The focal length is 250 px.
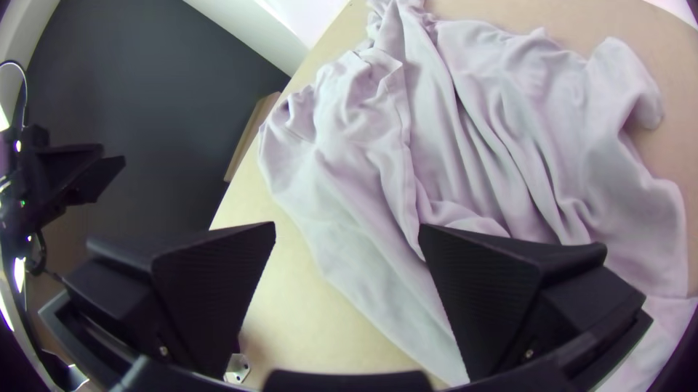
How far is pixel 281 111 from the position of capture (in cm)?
32.4

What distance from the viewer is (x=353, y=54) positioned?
0.322m

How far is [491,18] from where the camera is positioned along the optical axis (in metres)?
0.221

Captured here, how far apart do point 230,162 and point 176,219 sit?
1.512 feet

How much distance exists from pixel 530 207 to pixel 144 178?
144.4 centimetres

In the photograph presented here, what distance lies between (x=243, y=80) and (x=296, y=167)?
1.237m

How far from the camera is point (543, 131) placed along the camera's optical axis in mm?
144

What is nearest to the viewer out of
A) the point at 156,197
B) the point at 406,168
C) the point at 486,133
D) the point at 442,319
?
the point at 442,319

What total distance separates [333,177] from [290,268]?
12.7cm

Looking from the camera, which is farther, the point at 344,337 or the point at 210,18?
the point at 210,18

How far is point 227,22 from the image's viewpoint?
1040mm

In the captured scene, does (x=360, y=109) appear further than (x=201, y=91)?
No

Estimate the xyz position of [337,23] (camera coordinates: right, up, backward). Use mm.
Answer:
(-21, 302, -470)

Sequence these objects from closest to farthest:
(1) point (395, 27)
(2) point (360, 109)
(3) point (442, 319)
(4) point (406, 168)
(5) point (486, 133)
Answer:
(3) point (442, 319) < (5) point (486, 133) < (4) point (406, 168) < (2) point (360, 109) < (1) point (395, 27)

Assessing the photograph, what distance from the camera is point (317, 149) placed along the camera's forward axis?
0.267m

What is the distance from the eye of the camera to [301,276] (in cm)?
25.1

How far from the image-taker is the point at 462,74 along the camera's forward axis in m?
0.210

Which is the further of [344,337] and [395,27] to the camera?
[395,27]

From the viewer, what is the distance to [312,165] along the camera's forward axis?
25.7 centimetres

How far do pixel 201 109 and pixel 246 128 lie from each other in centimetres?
29.2

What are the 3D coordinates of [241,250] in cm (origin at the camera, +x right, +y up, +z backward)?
(-3.7, -3.0, -7.8)

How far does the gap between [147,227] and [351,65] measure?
137.0cm

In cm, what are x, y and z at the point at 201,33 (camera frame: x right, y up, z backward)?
(-80.3, 72.4, -105.4)
